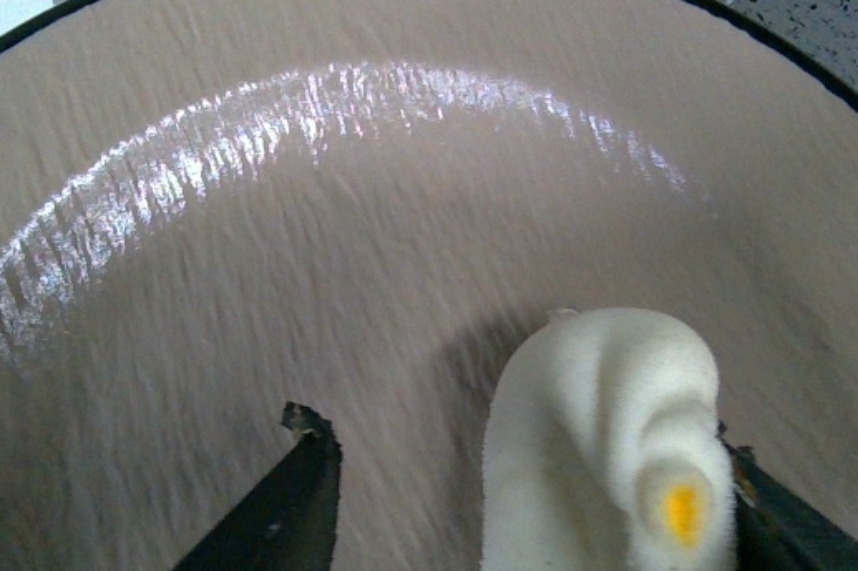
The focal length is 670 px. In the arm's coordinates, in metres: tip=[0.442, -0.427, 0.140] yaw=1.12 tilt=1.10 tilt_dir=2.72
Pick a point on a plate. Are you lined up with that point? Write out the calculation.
Plate: pixel (312, 170)
Where the gripper would land, going straight down: (500, 444)
Error right in the picture ≈ -0.039 m
Error up in the picture ≈ 0.066 m
Picture right, in the arm's axes = (cos(yaw), sin(yaw)) = (cos(1.12), sin(1.12)) = (0.436, 0.900)
Picture up, in the arm's axes = (-sin(yaw), cos(yaw)) = (-0.900, 0.436)
Move = error right × picture right + error up × picture up = -0.039 × (0.436, 0.900) + 0.066 × (-0.900, 0.436) = (-0.076, -0.006) m
Goal = tip + move = (0.442, -0.427) + (-0.076, -0.006) = (0.366, -0.433) m
Length of the move = √((-0.076)² + (-0.006)²) = 0.076 m
Lined up (within 0.02 m)? 0.076 ≥ 0.02, so no
